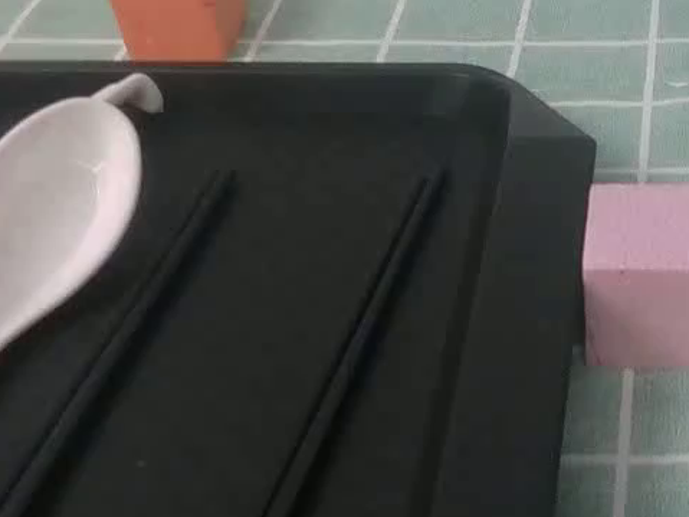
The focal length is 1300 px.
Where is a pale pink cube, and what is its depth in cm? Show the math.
Pixel: (653, 274)
Endpoints: (654, 183), (654, 367)
Size in pixels = 367 - 183 = 184 px
Actual size ≈ 4.7 cm
Distance from the camera = focal length × actual size / size in pixels = 1300 × 4.7 / 184 = 33.2 cm
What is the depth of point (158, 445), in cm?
31.7
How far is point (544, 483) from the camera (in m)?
0.272
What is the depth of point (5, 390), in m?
0.335
